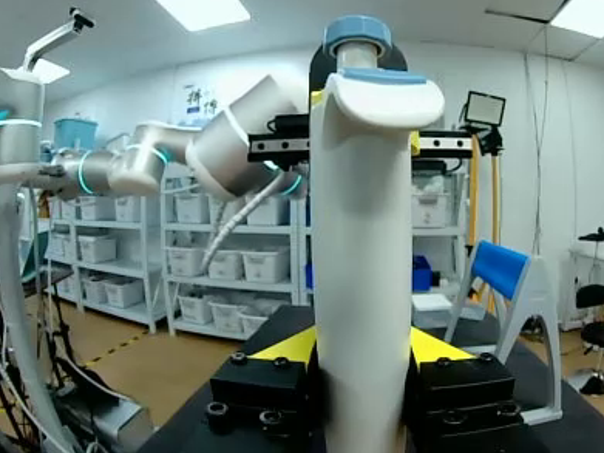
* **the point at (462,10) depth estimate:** 6.1 feet
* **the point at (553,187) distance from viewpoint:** 7.4 feet
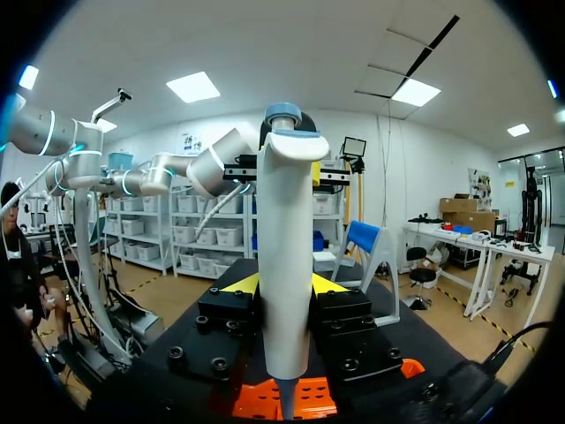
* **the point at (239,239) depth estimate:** 7.9 feet
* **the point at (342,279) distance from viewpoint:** 2.4 feet
